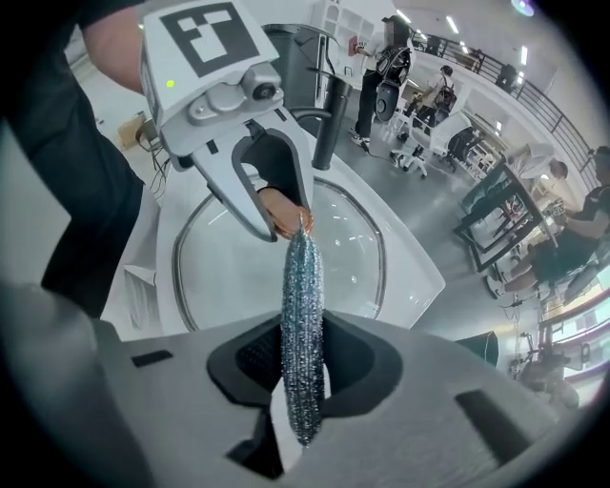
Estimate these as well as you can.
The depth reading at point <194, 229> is 7.5 inches.
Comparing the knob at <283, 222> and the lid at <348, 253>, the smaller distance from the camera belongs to the knob.
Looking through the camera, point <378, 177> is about 55.2 inches away.
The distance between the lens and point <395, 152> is 65.6 inches.
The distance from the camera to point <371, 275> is 7.5 inches.
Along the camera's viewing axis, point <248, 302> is 6.4 inches out.
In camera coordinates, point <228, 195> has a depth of 3.8 inches.
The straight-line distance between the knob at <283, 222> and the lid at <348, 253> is 4.9 inches.
